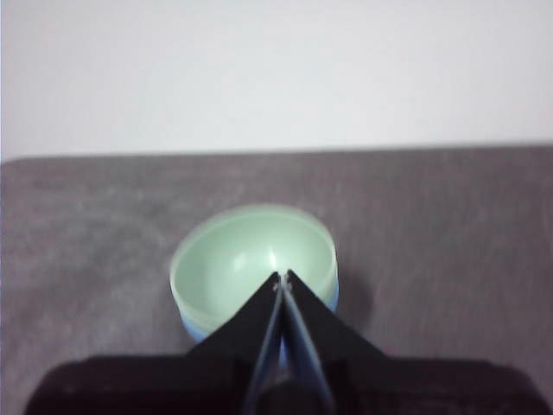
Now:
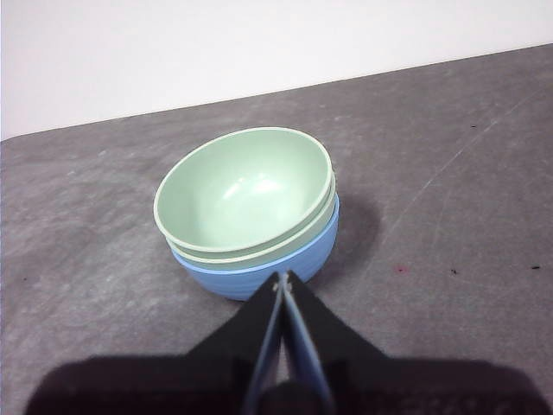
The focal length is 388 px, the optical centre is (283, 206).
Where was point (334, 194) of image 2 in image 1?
[335, 280]
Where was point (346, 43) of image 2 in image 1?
[353, 119]
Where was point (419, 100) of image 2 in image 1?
[415, 182]
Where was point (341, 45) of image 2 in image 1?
[348, 119]
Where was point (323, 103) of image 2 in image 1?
[327, 170]
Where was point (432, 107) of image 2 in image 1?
[427, 191]
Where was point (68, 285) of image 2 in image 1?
[71, 326]
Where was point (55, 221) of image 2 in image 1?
[61, 257]
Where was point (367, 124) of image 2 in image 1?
[366, 199]
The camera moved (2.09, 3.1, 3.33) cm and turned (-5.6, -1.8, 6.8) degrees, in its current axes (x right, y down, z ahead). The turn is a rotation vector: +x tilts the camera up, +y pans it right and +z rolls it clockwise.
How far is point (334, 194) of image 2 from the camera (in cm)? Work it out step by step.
Match in image 1: (335, 280)
Lens distortion: small
With the camera's turn undone = (335, 280) rotated by (5.6, 1.8, -6.8) degrees = (353, 234)
Disparity in y = 234 - 194 = 40 px
Pixels from centre = 234 - 206 = 28 px
Depth = (focal length · move down - pixels from centre · move ahead) / disparity = (388 · 3.1 - 28 · 3.33) / 40 = (1202.8 - 93.24) / 40 = 1109.56 / 40 = 27.7 cm
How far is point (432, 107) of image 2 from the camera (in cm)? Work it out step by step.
Match in image 1: (427, 191)
Lens distortion: small
With the camera's turn undone = (427, 191) rotated by (5.6, 1.8, -6.8) degrees = (438, 134)
Disparity in y = 134 - 107 = 27 px
Pixels from centre = 134 - 206 = -72 px
Depth = (focal length · move down - pixels from centre · move ahead) / disparity = (388 · 3.1 - (-72) · 3.33) / 27 = (1202.8 - (-239.76)) / 27 = 1442.56 / 27 = 53.4 cm
